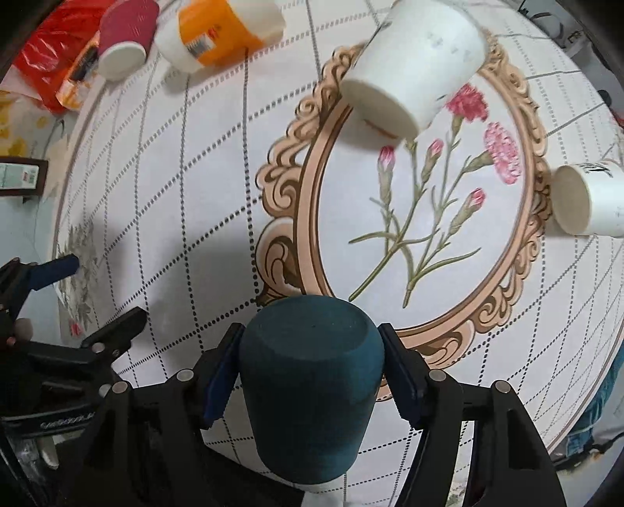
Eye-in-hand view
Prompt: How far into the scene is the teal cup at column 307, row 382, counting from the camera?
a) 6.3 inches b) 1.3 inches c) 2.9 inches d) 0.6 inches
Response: c

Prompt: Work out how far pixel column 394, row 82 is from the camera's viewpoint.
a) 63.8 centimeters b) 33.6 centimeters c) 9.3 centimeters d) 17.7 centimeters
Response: c

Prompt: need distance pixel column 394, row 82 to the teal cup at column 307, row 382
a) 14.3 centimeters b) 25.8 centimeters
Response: a

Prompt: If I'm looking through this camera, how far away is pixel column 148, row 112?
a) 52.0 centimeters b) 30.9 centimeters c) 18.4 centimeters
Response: c

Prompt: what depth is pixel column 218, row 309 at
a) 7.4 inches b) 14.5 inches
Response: a

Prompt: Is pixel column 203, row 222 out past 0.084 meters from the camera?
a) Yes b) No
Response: a

